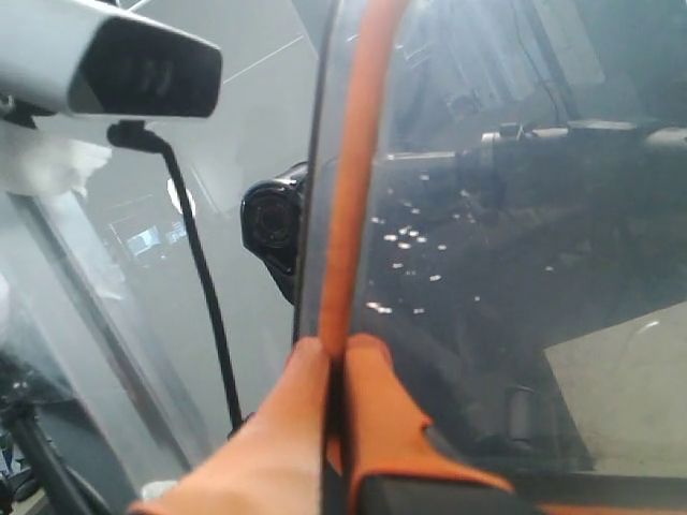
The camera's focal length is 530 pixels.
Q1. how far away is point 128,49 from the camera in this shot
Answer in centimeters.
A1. 11.1 cm or so.

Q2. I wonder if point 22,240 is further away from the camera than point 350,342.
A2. yes

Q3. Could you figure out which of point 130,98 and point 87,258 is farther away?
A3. That would be point 87,258.

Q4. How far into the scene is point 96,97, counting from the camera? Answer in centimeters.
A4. I'd say 10.7 cm.

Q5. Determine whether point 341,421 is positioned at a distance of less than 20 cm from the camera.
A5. yes

